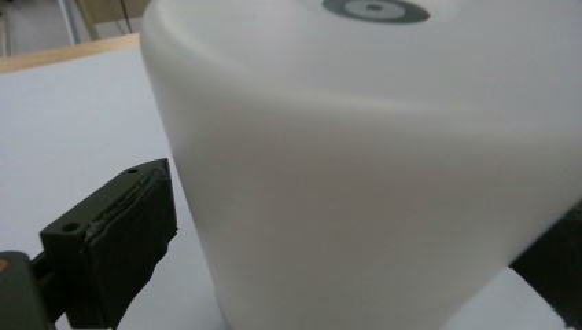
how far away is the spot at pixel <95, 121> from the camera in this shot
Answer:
0.222 m
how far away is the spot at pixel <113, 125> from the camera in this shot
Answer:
0.219 m
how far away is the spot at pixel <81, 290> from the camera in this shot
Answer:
0.063 m
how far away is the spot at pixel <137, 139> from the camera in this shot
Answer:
0.208 m
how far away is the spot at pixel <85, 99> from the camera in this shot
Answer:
0.244 m
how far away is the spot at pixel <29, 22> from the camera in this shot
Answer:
2.036 m
